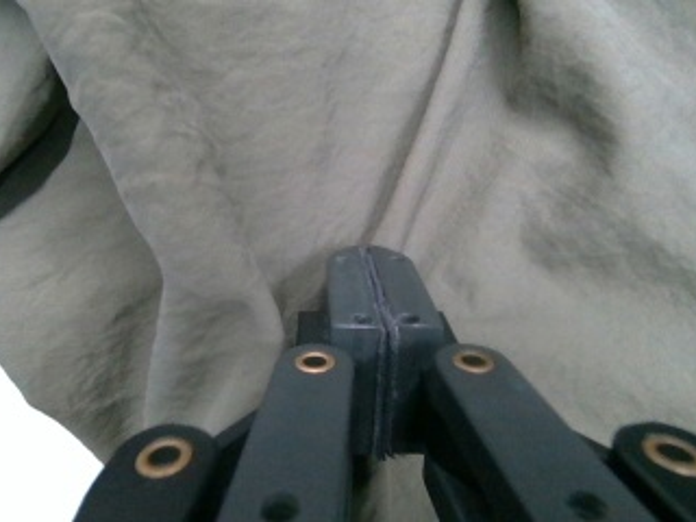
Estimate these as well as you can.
Question: Depth to point (670, 61), please. Measure in millimetres.
Answer: 132 millimetres from the camera.

Question: So how far away from us is point (299, 275) in this picture (millimetres)?
Answer: I'd estimate 102 millimetres.

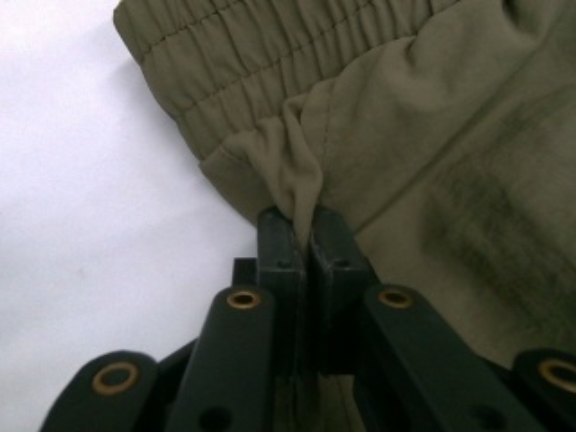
Question: Depth to the gathered elastic at (258, 74), please. Measure in millimetres.
Answer: 107 millimetres from the camera.

Question: So how far away from us is point (126, 139) in this picture (millimetres)?
Answer: I'd estimate 119 millimetres.

